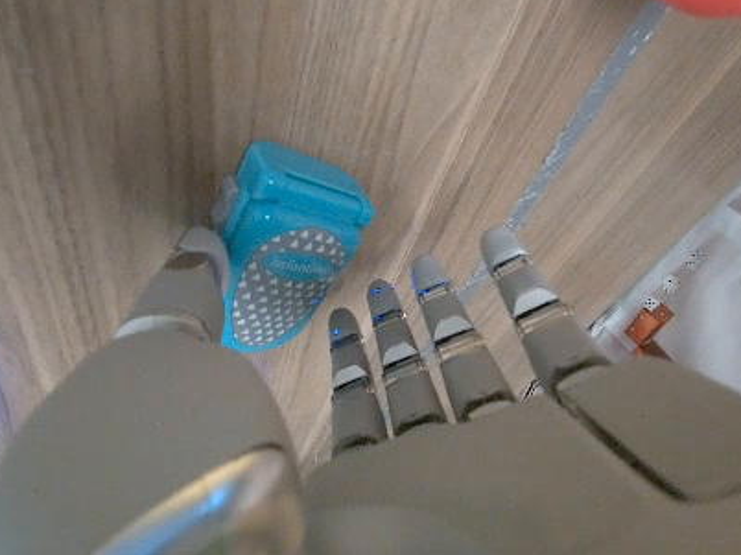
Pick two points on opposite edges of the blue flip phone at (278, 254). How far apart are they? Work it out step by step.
True size ≈ 4.9 cm
Opposite edges: (215, 221), (332, 283)
Apparent size = √((332 − 215)² + (283 − 221)²) = 132 px
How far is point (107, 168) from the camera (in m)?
0.13
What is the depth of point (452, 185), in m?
0.20
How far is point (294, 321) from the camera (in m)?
0.17
